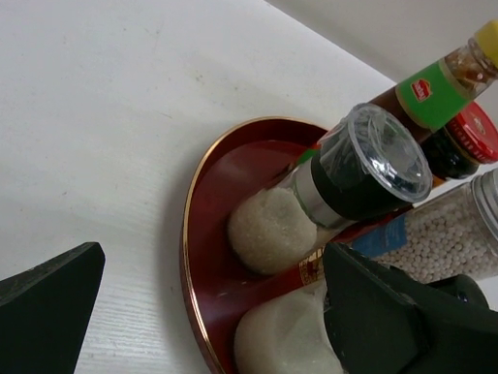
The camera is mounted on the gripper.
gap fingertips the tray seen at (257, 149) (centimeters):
22
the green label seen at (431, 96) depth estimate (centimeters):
24
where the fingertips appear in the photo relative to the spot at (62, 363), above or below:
above
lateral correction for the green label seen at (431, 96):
right
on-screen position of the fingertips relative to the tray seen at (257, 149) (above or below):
below
